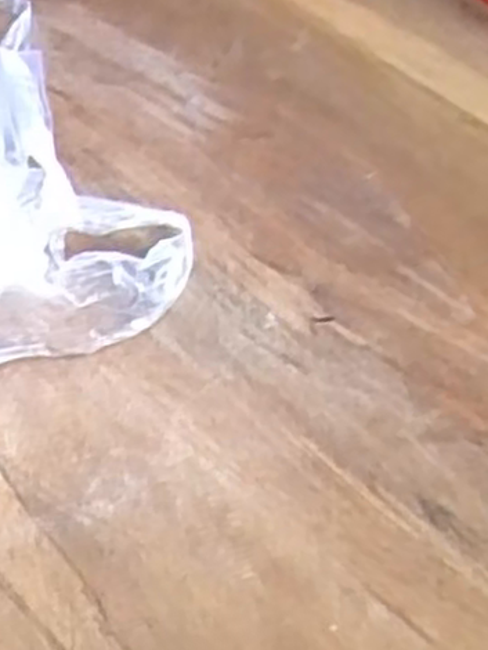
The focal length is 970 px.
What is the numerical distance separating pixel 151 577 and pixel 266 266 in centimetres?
19.7

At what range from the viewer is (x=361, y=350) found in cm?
54.2

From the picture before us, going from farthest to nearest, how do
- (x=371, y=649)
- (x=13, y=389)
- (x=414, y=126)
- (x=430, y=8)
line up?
(x=430, y=8)
(x=414, y=126)
(x=13, y=389)
(x=371, y=649)

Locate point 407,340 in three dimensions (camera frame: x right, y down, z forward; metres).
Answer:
(0.092, 0.009, 0.548)

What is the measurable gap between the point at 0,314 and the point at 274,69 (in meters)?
0.27

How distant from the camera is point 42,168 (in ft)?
1.64

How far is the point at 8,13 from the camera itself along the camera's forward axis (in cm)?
66.5

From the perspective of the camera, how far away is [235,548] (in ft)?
1.55

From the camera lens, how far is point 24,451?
0.50m

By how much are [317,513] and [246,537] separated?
38 mm

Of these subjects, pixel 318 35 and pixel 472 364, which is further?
pixel 318 35

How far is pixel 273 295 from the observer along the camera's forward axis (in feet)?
1.83

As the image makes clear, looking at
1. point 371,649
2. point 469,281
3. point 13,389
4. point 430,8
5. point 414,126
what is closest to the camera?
point 371,649

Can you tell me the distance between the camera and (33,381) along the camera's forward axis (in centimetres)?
52.6

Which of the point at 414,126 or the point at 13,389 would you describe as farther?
the point at 414,126

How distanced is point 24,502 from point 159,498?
6.8 cm

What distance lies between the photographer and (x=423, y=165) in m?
0.62

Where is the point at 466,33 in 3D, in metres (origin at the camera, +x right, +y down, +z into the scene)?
(0.158, -0.206, 0.703)

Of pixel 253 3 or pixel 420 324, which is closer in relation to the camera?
pixel 420 324

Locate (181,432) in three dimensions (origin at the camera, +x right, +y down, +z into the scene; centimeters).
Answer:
(-3.3, 5.7, 50.9)

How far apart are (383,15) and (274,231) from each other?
8.89 inches

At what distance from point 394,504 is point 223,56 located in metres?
0.34

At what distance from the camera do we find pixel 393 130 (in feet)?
2.08
